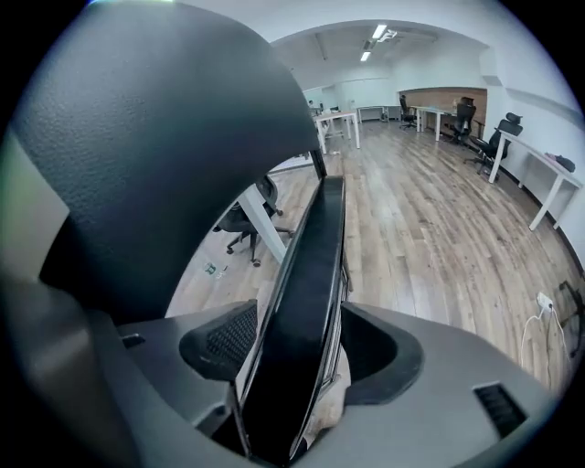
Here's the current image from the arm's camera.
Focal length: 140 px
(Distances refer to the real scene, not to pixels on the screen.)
distance from the spot at pixel (370, 214) to the spot at pixel (388, 141)? 2.39 m.
Between the spot at pixel (359, 267) and the spot at pixel (388, 141), which is further from where the shot was taken? The spot at pixel (388, 141).
Which one is more distant from the lens: the spot at pixel (338, 165) or the spot at pixel (365, 297)? The spot at pixel (338, 165).
